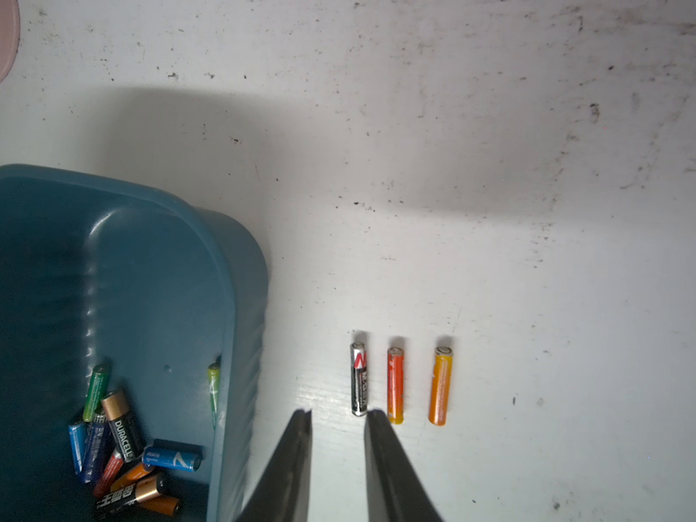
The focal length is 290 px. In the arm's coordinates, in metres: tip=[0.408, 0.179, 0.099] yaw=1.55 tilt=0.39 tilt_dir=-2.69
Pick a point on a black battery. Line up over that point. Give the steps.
Black battery: at (358, 379)
Going straight down, the gripper lands at: (358, 328)
Error right in the picture ≈ 0.002 m
Error up in the picture ≈ -0.027 m
Picture right, in the arm's axes = (cos(yaw), sin(yaw)) = (cos(1.55), sin(1.55)) = (0.021, 1.000)
Picture up, in the arm's axes = (-sin(yaw), cos(yaw)) = (-1.000, 0.021)
Move = error right · picture right + error up · picture up = 0.002 · (0.021, 1.000) + (-0.027) · (-1.000, 0.021) = (0.027, 0.001) m
Goal = tip + move = (0.408, 0.179) + (0.027, 0.001) = (0.435, 0.180) m
Length of the move = √(0.027² + 0.001²) = 0.027 m
Lined up before the move (within 0.02 m)? 0.027 ≥ 0.02, so no
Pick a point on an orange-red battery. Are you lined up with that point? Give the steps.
Orange-red battery: at (396, 385)
Going straight down, the gripper lands at: (358, 328)
Error right in the picture ≈ 0.025 m
Error up in the picture ≈ -0.028 m
Picture right, in the arm's axes = (cos(yaw), sin(yaw)) = (cos(1.55), sin(1.55)) = (0.021, 1.000)
Picture up, in the arm's axes = (-sin(yaw), cos(yaw)) = (-1.000, 0.021)
Move = error right · picture right + error up · picture up = 0.025 · (0.021, 1.000) + (-0.028) · (-1.000, 0.021) = (0.029, 0.024) m
Goal = tip + move = (0.408, 0.179) + (0.029, 0.024) = (0.437, 0.203) m
Length of the move = √(0.029² + 0.024²) = 0.038 m
Lined up (within 0.02 m)? 0.038 ≥ 0.02, so no
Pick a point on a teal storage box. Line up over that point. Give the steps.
Teal storage box: at (26, 271)
Going straight down, the gripper lands at: (358, 328)
Error right in the picture ≈ -0.206 m
Error up in the picture ≈ 0.033 m
Picture right, in the arm's axes = (cos(yaw), sin(yaw)) = (cos(1.55), sin(1.55)) = (0.021, 1.000)
Picture up, in the arm's axes = (-sin(yaw), cos(yaw)) = (-1.000, 0.021)
Move = error right · picture right + error up · picture up = -0.206 · (0.021, 1.000) + 0.033 · (-1.000, 0.021) = (-0.037, -0.205) m
Goal = tip + move = (0.408, 0.179) + (-0.037, -0.205) = (0.371, -0.026) m
Length of the move = √((-0.037)² + (-0.205)²) = 0.208 m
Lined up before the move (within 0.02 m)? 0.208 ≥ 0.02, so no
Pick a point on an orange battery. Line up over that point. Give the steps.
Orange battery: at (441, 385)
Going straight down, the gripper lands at: (358, 328)
Error right in the picture ≈ 0.051 m
Error up in the picture ≈ -0.026 m
Picture right, in the arm's axes = (cos(yaw), sin(yaw)) = (cos(1.55), sin(1.55)) = (0.021, 1.000)
Picture up, in the arm's axes = (-sin(yaw), cos(yaw)) = (-1.000, 0.021)
Move = error right · picture right + error up · picture up = 0.051 · (0.021, 1.000) + (-0.026) · (-1.000, 0.021) = (0.027, 0.050) m
Goal = tip + move = (0.408, 0.179) + (0.027, 0.050) = (0.435, 0.229) m
Length of the move = √(0.027² + 0.050²) = 0.057 m
Lined up before the move (within 0.02 m)? 0.057 ≥ 0.02, so no
